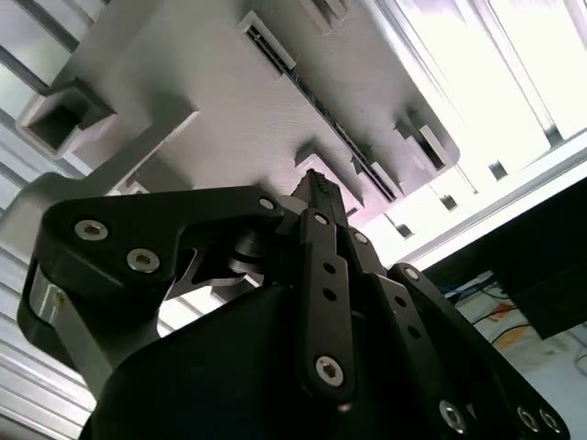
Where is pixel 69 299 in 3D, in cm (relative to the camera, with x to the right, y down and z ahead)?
(-4.5, 1.7, 7.3)

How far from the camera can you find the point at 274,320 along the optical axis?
8.1cm

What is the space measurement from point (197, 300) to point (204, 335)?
283 millimetres

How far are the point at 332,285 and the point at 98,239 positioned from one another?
0.054 m

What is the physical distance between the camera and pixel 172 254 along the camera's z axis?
81 mm

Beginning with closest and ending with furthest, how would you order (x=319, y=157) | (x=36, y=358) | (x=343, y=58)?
(x=343, y=58), (x=319, y=157), (x=36, y=358)

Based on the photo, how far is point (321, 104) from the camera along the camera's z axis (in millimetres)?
228

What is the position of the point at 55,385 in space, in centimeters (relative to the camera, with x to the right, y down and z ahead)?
(-27.5, 19.6, 41.7)

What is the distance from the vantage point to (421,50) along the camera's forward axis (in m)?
0.217

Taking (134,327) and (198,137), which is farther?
(198,137)

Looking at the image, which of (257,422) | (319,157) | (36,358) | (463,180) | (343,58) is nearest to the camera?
(257,422)

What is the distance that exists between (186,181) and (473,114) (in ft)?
0.660

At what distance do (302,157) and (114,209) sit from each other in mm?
172

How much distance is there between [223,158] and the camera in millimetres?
253

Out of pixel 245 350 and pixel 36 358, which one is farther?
pixel 36 358

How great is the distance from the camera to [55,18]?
219 millimetres

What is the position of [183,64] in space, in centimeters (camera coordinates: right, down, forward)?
(-6.7, -9.4, 22.3)

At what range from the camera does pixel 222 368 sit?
6.5cm

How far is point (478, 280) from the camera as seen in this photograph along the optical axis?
1.085m

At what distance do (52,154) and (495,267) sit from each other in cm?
116.7

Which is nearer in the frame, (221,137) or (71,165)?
(221,137)

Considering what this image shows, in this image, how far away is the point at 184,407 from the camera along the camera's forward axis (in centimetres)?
5.6

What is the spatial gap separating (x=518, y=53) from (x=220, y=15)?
0.179m
